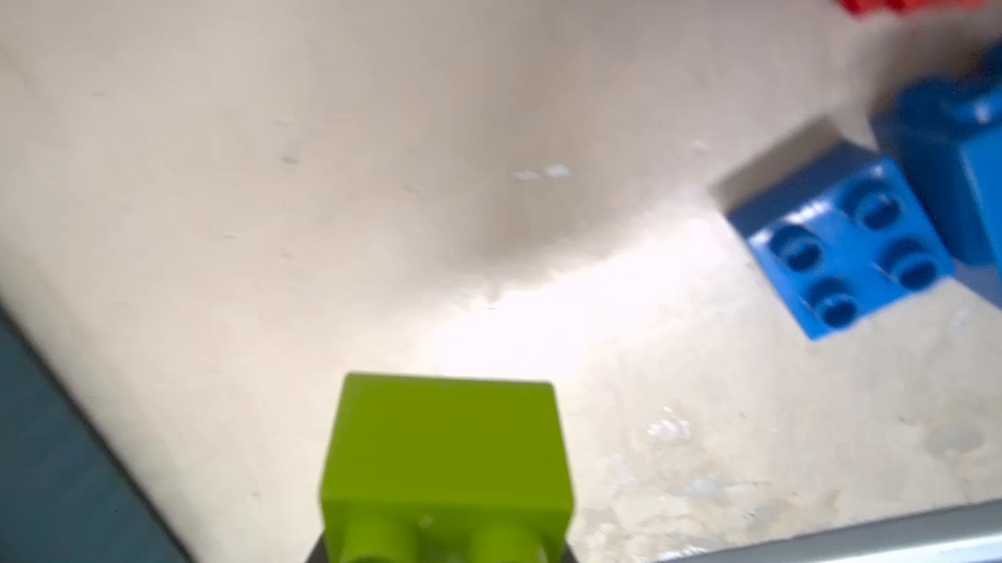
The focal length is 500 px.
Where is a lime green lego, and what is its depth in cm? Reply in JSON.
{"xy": [443, 494], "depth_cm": 6.4}
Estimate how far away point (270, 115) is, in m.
0.159
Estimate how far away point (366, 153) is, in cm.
15.6
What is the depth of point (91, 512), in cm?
22.0
